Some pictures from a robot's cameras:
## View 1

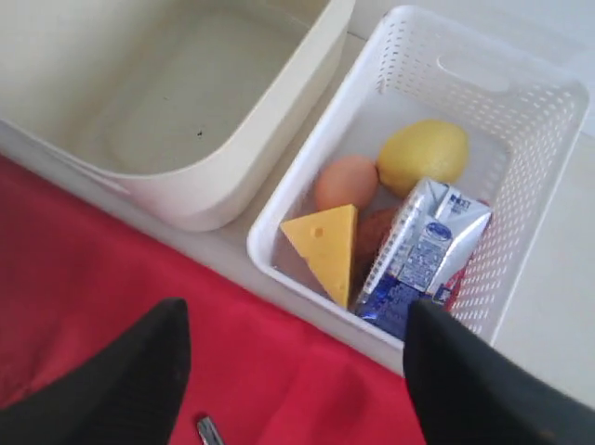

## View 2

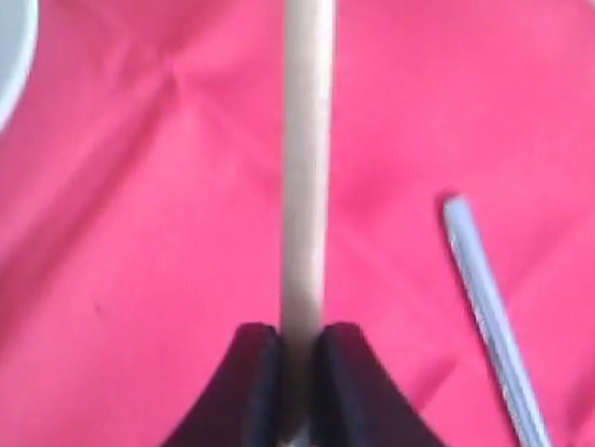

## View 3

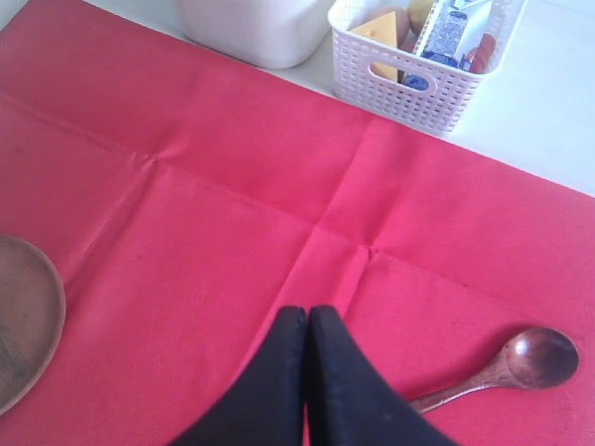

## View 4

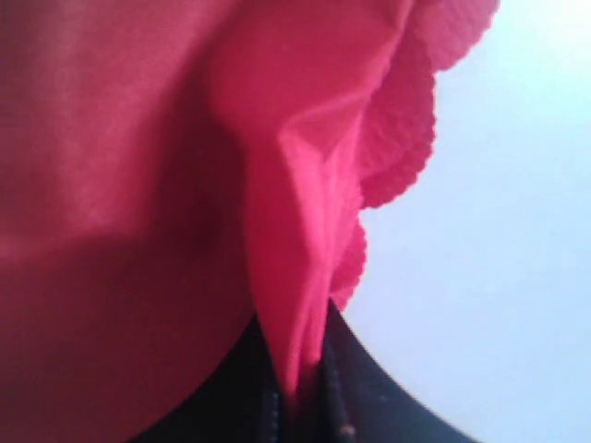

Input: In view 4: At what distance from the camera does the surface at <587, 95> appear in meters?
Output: 0.151 meters
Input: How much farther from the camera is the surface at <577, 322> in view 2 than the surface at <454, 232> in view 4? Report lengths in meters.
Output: 0.126 meters
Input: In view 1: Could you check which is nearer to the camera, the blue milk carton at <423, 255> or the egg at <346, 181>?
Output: The blue milk carton
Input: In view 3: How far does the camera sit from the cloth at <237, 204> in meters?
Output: 0.422 meters
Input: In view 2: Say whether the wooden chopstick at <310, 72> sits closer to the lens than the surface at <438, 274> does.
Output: Yes
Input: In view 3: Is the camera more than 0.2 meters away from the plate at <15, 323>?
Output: Yes
